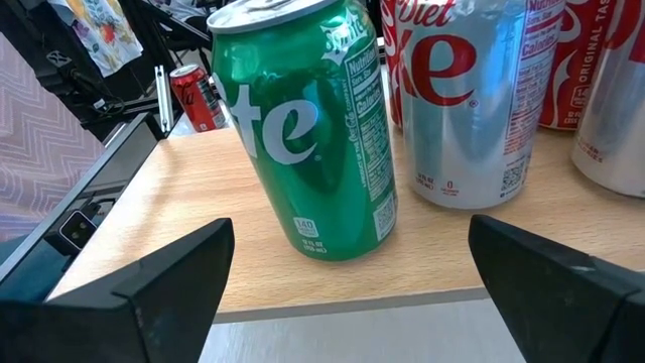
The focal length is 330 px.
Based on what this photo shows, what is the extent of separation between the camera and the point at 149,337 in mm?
63

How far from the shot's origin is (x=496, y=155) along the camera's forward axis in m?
0.157

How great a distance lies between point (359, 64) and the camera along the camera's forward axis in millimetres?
114

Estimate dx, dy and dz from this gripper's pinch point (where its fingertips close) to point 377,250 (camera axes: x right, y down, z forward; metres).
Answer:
(0.019, 0.019, 0.065)

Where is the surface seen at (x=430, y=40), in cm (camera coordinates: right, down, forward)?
(4.3, -5.5, 12.8)

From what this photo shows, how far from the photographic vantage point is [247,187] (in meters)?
0.241

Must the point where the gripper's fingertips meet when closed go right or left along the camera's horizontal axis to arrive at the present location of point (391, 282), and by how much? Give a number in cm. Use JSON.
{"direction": "right", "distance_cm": 2.3}

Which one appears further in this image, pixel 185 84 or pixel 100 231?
pixel 185 84

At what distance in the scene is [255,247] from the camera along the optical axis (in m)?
0.194

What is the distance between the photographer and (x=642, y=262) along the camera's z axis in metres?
0.142

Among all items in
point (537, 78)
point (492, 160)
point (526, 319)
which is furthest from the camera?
point (492, 160)

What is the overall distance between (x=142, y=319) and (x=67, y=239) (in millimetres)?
473

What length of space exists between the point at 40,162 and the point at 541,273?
2.653m

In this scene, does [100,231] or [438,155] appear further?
[100,231]

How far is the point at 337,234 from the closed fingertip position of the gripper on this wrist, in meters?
0.052

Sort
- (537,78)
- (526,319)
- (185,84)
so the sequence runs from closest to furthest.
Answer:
(526,319) → (537,78) → (185,84)

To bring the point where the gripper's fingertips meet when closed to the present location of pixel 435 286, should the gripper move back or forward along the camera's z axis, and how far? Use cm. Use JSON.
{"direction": "forward", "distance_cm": 4.2}

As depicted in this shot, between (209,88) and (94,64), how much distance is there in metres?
2.693

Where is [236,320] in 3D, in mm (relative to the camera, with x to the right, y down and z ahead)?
(-44, 73, 169)

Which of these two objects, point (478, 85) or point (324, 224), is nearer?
point (478, 85)

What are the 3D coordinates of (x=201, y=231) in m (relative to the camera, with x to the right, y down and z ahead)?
(-0.034, 0.014, 0.092)

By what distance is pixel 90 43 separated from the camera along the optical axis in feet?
8.585

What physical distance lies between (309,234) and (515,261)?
96 millimetres

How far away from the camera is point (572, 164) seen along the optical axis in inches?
7.53

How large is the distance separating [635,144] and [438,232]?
0.096 metres

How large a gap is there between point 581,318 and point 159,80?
80.9cm

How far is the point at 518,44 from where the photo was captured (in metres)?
0.122
